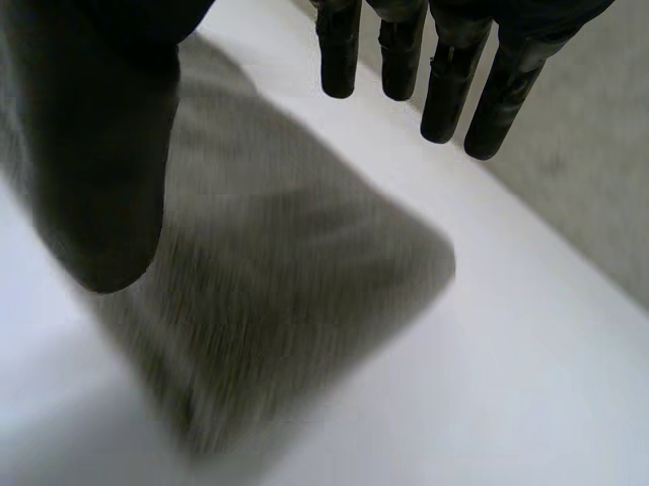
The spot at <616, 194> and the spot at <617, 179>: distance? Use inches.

Roughly 0.8 in in a straight line.

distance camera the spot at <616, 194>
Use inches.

Roughly 21.9 in from the viewpoint.

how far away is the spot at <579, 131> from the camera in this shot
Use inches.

It's roughly 22.4 in from the lens.

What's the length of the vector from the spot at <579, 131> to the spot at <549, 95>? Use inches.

That's roughly 2.7 in.

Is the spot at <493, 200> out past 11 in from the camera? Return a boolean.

true

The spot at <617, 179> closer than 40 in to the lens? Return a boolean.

true

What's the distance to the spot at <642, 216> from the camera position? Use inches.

21.5 in.

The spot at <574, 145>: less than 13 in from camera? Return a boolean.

false

